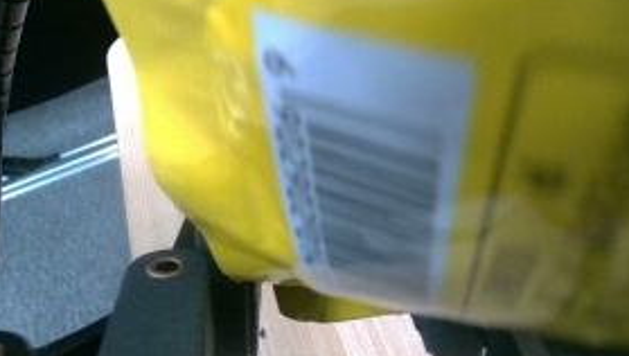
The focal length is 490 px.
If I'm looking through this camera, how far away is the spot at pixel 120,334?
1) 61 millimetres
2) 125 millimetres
1) 61 millimetres
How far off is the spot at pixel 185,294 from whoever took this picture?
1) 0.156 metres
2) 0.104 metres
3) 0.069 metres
3) 0.069 metres
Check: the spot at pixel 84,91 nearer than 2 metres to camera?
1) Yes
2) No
1) Yes
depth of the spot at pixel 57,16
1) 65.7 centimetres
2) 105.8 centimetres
2) 105.8 centimetres
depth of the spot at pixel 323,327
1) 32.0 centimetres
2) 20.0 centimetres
2) 20.0 centimetres
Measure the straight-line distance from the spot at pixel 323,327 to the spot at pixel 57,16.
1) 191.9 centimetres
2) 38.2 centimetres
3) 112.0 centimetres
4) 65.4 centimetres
3) 112.0 centimetres
